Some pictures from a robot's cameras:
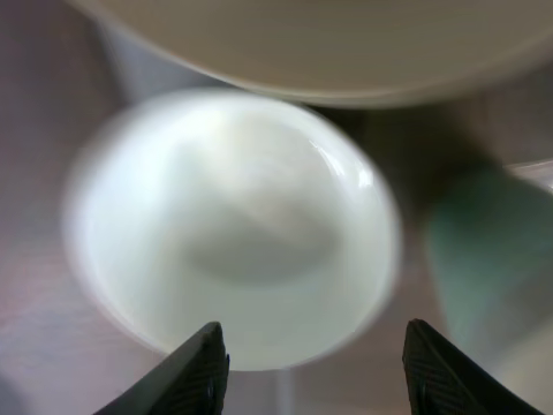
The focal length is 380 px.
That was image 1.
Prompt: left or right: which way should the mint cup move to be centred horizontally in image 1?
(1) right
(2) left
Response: 2

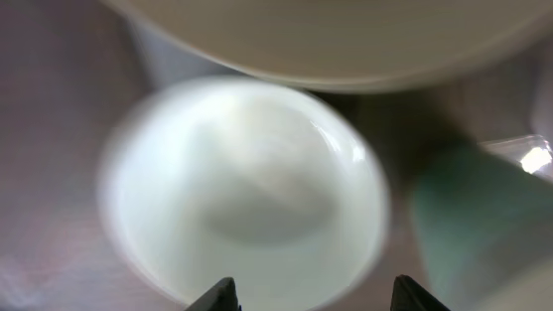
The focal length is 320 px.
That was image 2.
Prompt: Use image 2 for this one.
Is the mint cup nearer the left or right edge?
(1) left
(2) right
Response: 2

